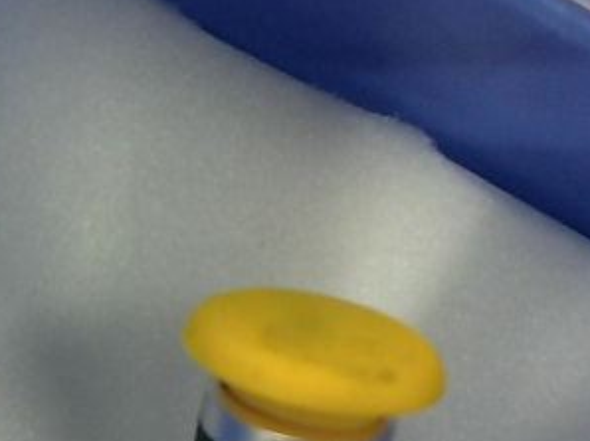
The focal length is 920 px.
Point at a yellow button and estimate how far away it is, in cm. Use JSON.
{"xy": [323, 362], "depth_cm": 14.4}
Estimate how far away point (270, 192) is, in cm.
16.9
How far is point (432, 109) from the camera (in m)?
0.162
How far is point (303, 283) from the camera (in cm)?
17.3
